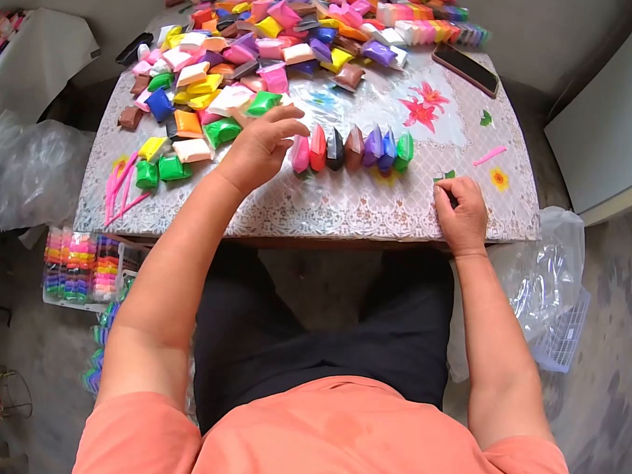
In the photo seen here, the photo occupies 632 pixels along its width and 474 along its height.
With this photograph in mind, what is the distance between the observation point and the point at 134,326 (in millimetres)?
235

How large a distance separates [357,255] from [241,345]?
64.2cm

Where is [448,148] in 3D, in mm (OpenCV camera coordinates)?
(244, -159, 472)

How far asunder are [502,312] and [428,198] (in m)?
0.218

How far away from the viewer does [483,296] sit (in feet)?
1.139

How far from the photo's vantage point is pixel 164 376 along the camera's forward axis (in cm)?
22.1

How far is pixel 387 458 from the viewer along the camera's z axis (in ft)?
0.610

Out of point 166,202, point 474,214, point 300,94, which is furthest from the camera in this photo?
point 300,94

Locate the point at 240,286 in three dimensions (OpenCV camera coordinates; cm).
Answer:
(-15.5, 10.3, 57.5)

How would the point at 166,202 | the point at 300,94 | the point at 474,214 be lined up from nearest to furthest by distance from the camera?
1. the point at 474,214
2. the point at 166,202
3. the point at 300,94

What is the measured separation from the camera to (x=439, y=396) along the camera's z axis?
419 mm

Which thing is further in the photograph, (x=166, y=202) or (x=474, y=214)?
(x=166, y=202)

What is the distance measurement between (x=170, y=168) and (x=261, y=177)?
197 mm

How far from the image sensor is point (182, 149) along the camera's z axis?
417mm

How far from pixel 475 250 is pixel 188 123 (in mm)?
510

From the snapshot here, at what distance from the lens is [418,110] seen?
0.487m

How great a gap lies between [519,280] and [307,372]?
0.622 m

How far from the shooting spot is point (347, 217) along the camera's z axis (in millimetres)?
436

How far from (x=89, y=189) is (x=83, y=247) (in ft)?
2.010

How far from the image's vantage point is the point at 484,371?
283 millimetres

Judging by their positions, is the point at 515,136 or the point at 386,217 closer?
the point at 386,217

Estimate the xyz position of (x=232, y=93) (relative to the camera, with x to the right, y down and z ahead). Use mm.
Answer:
(-141, -247, 437)
